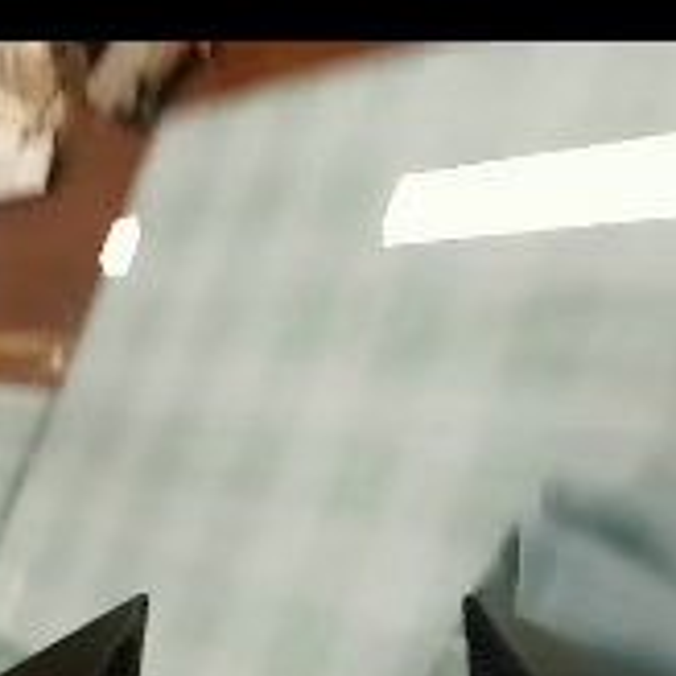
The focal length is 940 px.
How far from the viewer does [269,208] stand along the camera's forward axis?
0.608 metres

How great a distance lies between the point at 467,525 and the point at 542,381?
0.069 metres

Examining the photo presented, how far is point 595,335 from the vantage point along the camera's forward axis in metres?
0.397

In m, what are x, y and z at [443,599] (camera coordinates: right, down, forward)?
(0.044, 0.110, 0.389)

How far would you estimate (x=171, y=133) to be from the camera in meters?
0.763

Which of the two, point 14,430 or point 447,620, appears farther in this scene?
point 14,430

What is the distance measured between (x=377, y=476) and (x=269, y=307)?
157 mm

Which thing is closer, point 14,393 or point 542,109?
point 542,109

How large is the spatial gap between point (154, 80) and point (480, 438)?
500 mm

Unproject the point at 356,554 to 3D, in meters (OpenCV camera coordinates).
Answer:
(0.009, 0.101, 0.432)

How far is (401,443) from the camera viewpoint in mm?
443

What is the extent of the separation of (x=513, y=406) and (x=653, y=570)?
0.095 metres

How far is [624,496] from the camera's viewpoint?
0.359 meters

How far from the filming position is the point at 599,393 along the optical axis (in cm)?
38.2

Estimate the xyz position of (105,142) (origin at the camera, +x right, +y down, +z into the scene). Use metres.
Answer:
(-0.204, -0.171, 0.842)

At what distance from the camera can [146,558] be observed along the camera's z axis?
539mm

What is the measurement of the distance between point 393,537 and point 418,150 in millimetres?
223

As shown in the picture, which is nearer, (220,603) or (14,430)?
(220,603)

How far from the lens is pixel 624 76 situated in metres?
0.453

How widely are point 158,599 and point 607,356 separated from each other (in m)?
0.282

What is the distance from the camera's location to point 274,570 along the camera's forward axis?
0.464 meters
